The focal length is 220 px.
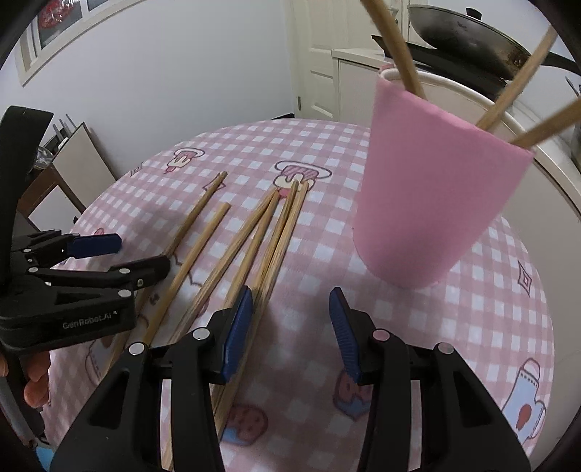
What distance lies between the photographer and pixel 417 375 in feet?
0.196

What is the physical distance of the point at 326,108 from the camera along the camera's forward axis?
47.64 inches

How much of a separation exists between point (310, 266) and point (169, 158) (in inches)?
9.07

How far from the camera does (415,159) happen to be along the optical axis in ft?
0.220

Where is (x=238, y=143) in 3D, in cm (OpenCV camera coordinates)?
(-6.0, -11.0, 24.4)

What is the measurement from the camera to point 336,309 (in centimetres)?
10.7

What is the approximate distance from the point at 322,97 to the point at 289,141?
1218mm

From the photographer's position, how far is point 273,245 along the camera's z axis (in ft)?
0.499

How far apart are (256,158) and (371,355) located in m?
0.204

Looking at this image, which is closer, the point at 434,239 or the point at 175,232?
the point at 434,239

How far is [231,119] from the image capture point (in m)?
1.369

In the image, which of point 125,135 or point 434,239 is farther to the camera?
point 125,135

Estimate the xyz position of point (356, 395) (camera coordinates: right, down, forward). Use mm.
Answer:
(36, 84, 94)

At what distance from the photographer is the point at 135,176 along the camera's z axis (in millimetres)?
238

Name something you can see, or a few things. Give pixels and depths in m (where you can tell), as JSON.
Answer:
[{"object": "pink holder cup", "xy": [432, 196], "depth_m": 0.071}, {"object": "white counter", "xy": [545, 171]}]

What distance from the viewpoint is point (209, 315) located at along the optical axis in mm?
129

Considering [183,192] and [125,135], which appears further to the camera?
[125,135]

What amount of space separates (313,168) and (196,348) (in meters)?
0.177
